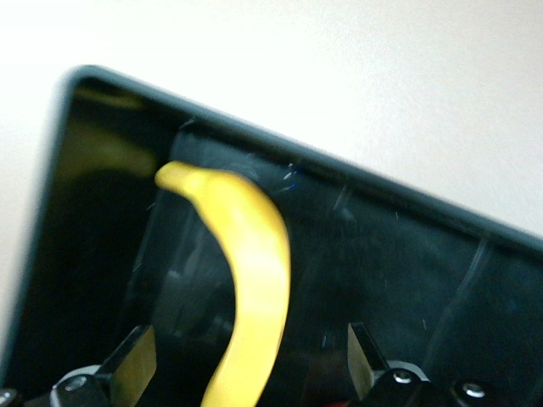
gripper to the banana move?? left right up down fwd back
I'd say 0.005 m to the left, 0.048 m up and 0.033 m forward.
